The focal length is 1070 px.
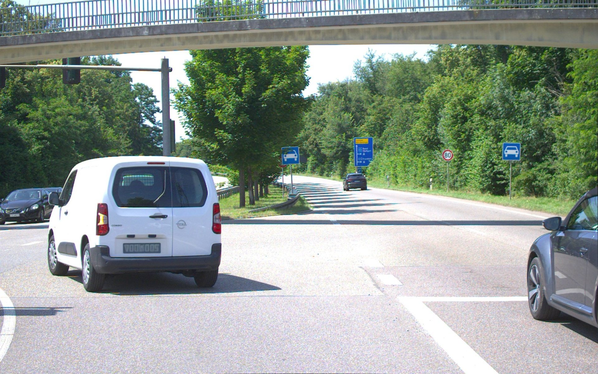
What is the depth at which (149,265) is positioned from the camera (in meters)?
13.5

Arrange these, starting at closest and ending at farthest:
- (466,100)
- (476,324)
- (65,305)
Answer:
1. (476,324)
2. (65,305)
3. (466,100)

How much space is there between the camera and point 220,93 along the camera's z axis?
4384 centimetres

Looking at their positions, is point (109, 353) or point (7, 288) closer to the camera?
point (109, 353)

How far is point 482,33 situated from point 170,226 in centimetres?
2023

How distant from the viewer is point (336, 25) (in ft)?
106

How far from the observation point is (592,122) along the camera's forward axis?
46700 mm

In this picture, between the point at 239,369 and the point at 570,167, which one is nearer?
the point at 239,369

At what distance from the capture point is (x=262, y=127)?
145 ft

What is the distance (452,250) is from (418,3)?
11503mm

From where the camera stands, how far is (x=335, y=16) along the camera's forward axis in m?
35.3

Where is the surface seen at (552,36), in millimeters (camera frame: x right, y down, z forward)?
(7487, -4275, 31269)

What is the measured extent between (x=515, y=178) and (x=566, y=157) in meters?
10.6

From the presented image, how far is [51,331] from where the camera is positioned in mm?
10502

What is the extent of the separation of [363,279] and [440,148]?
6431cm

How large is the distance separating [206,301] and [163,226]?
1.17m

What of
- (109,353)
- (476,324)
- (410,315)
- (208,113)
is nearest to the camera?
(109,353)

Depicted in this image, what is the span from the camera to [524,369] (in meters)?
8.52

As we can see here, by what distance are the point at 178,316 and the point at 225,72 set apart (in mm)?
34693

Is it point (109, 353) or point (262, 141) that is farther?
point (262, 141)

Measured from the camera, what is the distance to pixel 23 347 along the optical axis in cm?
958

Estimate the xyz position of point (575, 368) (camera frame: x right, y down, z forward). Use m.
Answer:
(2.26, 1.49, 8.66)

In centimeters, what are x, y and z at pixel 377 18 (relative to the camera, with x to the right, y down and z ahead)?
(239, -488, 3184)
